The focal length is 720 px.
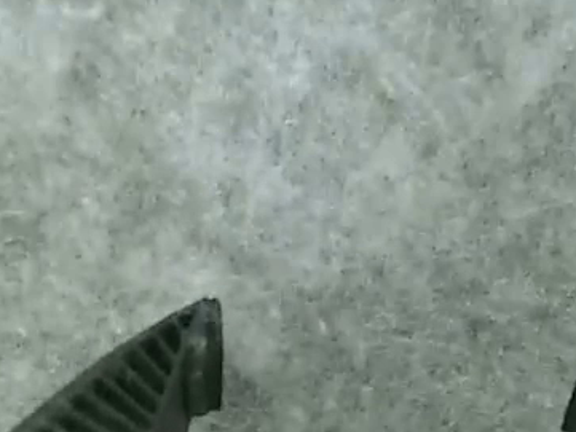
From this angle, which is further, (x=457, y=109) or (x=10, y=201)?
(x=457, y=109)

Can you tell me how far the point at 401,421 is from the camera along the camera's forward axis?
143mm

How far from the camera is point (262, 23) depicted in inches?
5.57

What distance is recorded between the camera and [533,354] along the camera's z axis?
150 mm

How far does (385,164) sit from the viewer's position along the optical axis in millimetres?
145

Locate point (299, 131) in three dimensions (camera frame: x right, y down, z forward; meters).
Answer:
(0.002, -0.017, 0.142)

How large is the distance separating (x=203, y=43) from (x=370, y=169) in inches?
1.63

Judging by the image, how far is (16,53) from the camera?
0.131m

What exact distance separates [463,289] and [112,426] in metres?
0.079

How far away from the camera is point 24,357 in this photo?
0.128 meters

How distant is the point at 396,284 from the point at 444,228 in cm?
1.5

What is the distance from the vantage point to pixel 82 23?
0.438 feet

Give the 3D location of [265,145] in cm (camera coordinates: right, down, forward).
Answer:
(-0.4, -1.4, 14.0)

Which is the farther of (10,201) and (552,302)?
(552,302)

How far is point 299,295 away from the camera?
140 millimetres

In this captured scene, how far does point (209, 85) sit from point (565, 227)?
8.0 centimetres

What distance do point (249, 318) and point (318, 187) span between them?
29 millimetres

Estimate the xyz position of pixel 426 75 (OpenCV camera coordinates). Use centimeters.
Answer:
(2.9, -2.9, 14.8)

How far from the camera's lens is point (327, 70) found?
144 millimetres
